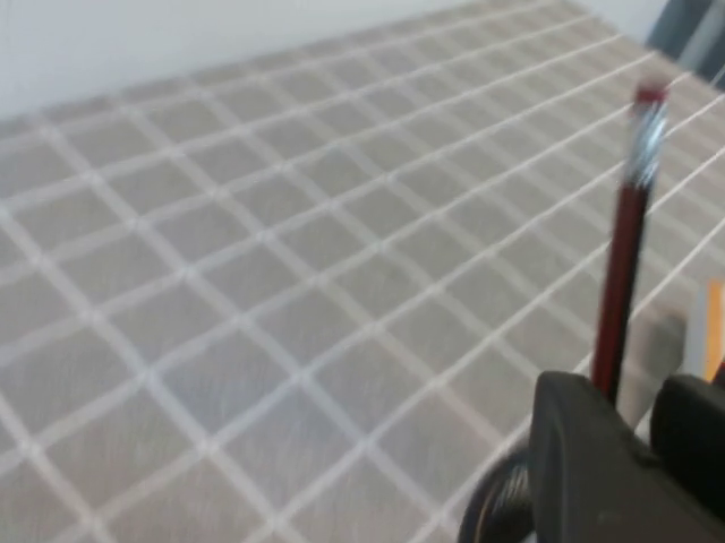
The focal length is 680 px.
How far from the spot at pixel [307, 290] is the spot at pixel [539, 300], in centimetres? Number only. 13.6
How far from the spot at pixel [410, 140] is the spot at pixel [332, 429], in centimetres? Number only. 26.3
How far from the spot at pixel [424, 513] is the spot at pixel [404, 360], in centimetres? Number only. 8.2
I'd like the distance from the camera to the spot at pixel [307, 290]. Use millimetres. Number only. 363
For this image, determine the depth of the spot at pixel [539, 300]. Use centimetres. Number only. 39.6
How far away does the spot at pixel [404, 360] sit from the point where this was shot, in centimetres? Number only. 34.1
